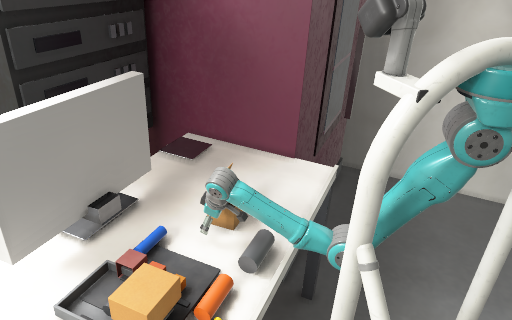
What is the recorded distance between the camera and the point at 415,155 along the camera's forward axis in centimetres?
307.6

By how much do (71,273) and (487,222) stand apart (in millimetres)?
2720

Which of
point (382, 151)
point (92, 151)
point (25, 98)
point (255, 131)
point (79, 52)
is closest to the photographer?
point (382, 151)

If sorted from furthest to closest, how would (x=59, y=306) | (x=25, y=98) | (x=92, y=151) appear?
(x=25, y=98) → (x=92, y=151) → (x=59, y=306)

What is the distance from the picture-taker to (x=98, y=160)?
124.0 cm

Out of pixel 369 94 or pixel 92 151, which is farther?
pixel 369 94

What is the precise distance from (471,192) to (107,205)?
9.190 ft

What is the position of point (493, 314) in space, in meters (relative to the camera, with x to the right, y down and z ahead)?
(1.238, 0.805, 2.002)

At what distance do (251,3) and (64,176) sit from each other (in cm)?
97.9

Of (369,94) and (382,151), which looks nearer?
(382,151)

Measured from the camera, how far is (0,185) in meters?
0.948

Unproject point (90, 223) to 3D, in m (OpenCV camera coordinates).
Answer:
(-0.542, 0.208, 1.259)

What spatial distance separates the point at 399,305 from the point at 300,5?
1576 mm

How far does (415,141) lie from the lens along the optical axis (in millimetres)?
3030

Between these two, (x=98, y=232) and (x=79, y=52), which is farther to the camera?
(x=79, y=52)

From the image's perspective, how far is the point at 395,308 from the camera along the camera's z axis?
6.570 feet

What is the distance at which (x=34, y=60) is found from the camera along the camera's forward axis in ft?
4.288

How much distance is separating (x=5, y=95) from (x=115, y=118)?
39.9 cm

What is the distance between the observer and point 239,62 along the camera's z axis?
1697mm

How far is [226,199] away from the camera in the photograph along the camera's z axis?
1.089 meters

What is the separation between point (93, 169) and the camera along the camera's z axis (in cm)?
122.9

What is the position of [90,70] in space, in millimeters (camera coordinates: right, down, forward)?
(-663, -359, 1540)

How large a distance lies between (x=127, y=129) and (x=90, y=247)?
1.344 ft
